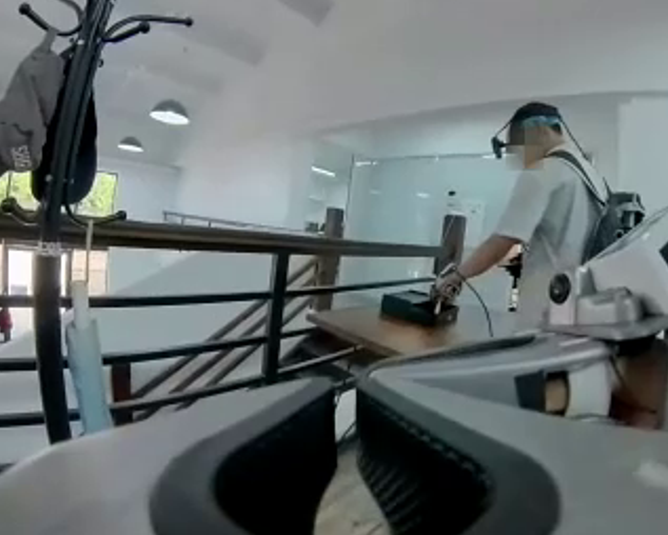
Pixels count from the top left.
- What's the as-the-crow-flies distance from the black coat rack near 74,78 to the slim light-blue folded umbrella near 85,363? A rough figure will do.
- 0.5 m
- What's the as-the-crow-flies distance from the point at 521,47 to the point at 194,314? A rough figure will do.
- 3.4 m
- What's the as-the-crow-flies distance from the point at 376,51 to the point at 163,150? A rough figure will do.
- 4.6 m
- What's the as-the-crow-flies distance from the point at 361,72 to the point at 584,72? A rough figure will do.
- 2.1 m
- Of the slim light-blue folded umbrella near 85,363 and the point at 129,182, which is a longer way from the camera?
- the point at 129,182
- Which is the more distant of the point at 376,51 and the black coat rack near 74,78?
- the point at 376,51
